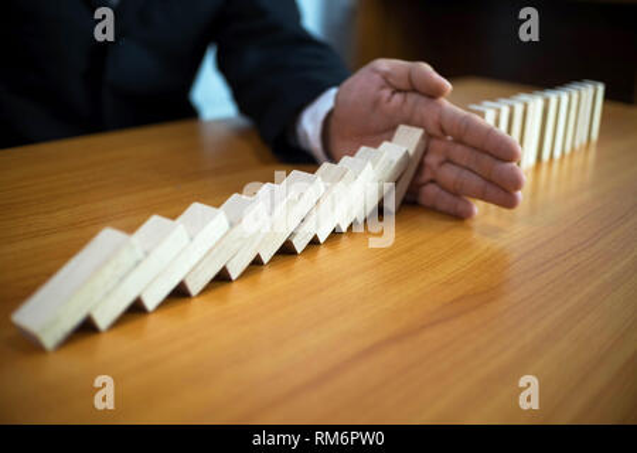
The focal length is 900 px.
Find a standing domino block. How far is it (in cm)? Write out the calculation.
Pixel: (77, 288)
Edge pixels: (27, 334), (130, 238)
Span in pixels = √((130 − 27)² + (334 − 238)²) = 141 px
Real span ≈ 6.8 cm
Distance from the camera = focal length × real span ÷ span in pixels = 900 × 6.8 ÷ 141 = 43.4 cm
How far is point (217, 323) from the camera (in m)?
0.453
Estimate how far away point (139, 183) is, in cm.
60.9
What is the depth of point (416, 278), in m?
0.495
